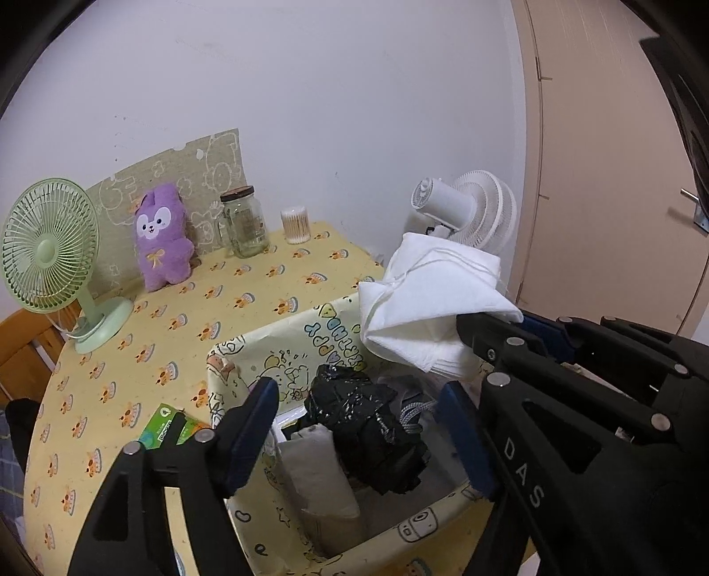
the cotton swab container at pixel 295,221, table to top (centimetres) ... 6.8
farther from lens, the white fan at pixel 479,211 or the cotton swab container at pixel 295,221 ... white fan
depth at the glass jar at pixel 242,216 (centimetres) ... 48.3
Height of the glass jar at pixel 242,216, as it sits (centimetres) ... 13.0
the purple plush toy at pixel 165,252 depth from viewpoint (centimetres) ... 44.0
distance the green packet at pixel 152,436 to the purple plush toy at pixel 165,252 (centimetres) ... 40.6
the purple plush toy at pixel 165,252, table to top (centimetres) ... 18.3
